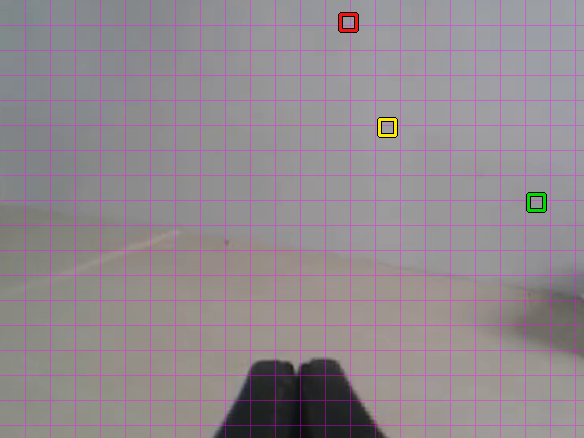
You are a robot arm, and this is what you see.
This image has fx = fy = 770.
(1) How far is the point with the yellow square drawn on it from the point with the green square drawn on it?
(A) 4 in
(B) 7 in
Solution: B
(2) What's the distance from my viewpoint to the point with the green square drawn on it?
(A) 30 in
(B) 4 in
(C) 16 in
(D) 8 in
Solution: A
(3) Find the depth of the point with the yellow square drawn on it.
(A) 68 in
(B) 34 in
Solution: B
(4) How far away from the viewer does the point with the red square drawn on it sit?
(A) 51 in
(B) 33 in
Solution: B
